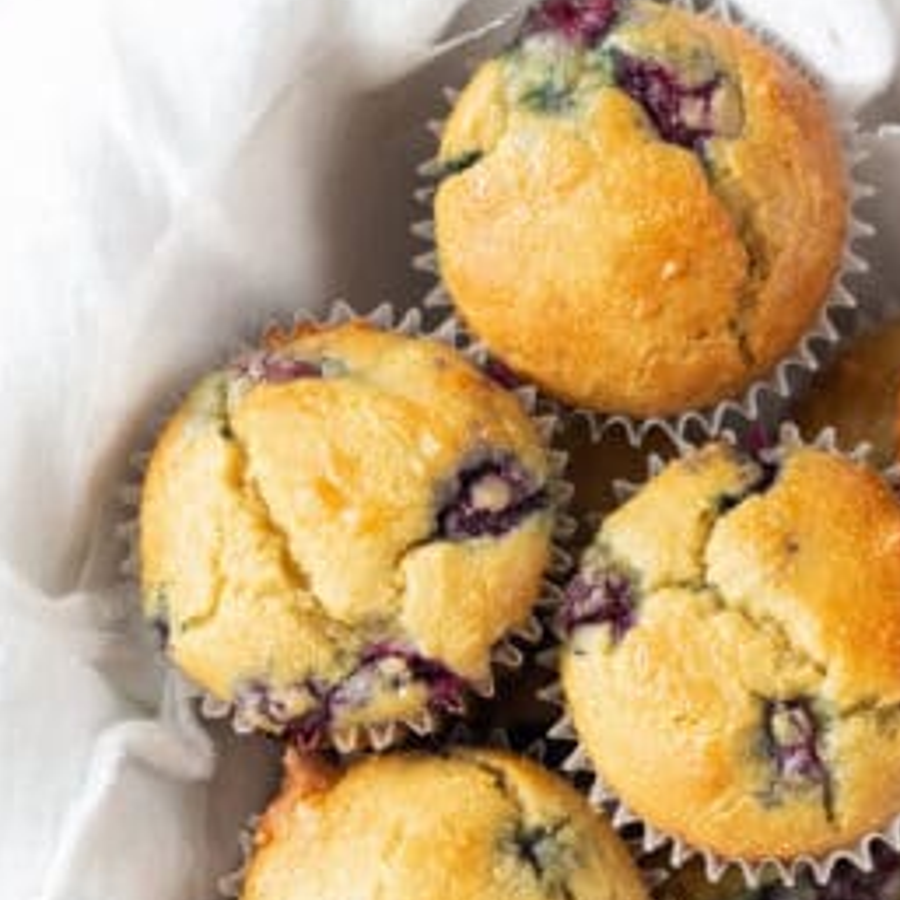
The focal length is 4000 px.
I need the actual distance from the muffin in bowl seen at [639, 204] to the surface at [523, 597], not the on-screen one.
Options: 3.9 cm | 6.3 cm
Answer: 6.3 cm
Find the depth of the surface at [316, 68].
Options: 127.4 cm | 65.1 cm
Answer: 65.1 cm
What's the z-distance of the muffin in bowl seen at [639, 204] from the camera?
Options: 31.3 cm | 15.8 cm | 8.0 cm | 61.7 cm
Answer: 61.7 cm
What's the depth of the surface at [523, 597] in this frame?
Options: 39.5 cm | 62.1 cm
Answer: 62.1 cm
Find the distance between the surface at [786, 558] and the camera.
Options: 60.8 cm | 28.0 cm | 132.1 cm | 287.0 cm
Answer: 60.8 cm
